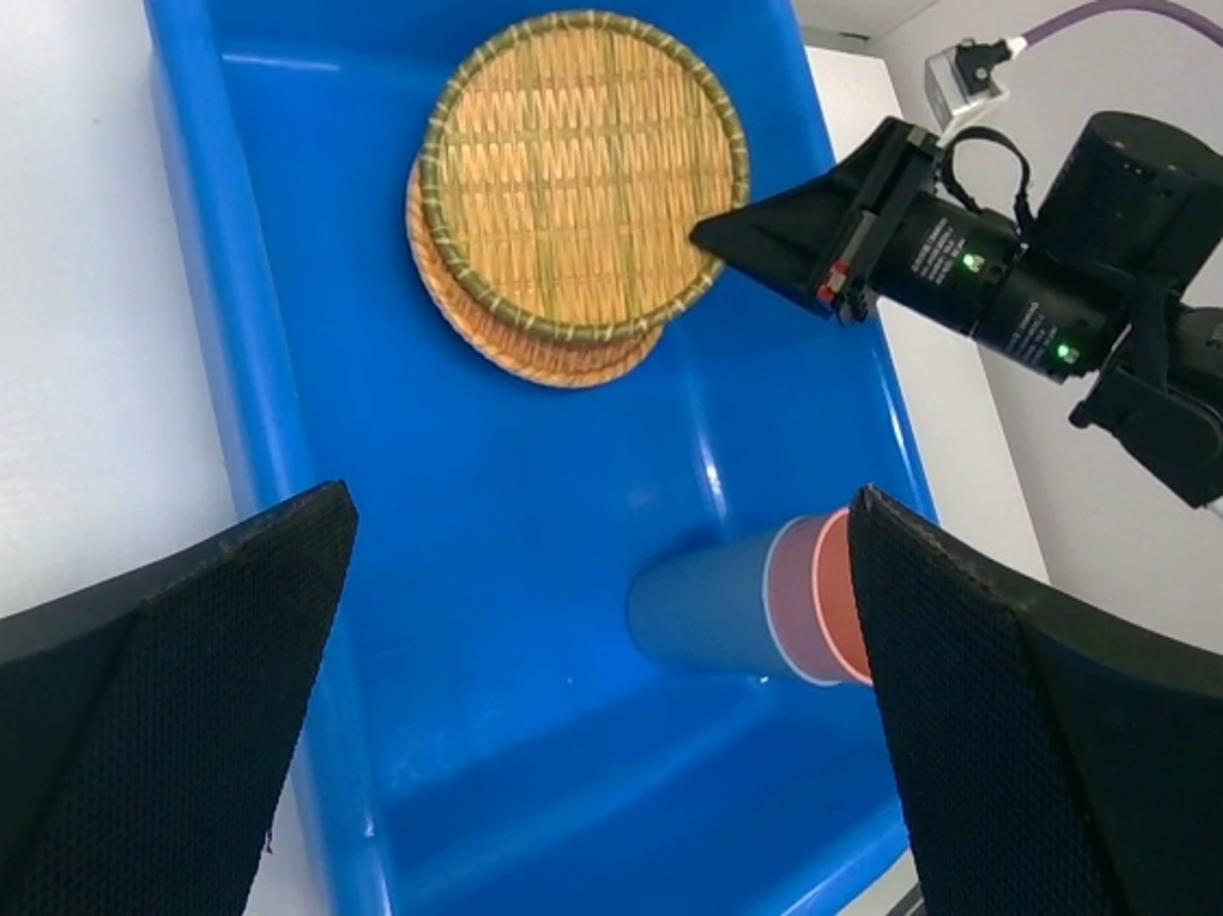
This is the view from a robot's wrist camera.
Q1. What's the camera depth reading for the plastic bin?
A1. approx. 0.451 m

Q2. For the tan woven plate at [582, 138], is its width over 0.32 m? Answer yes or no.
A2. no

Q3. What depth does the camera see the tan woven plate at [582, 138] at?
A3. approx. 0.472 m

